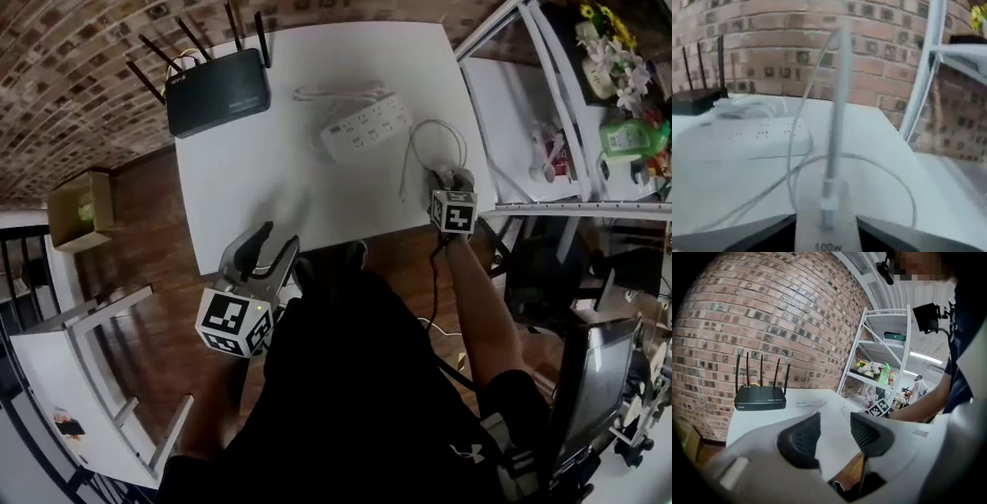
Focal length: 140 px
From this vantage point, how far off is pixel (870, 85) (centimeters)? Leave out the unit. Answer: 50.3
Estimate how far from the lens pixel (947, 100) is. Give it in centimeters. Leave out the unit. Answer: 49.1
What is the distance between the camera and pixel (862, 150) (centimeters)? Leave out the unit. Answer: 25.7
how far apart pixel (799, 32) and pixel (947, 100)
Give it in centimeters. Leave out the unit. Answer: 61.9
distance from camera to pixel (755, 146) (centimeters)? Leave out the unit. Answer: 20.9
is the camera less than 30cm away from pixel (799, 32)
Write 1 for yes and 0 for no. Answer: 0
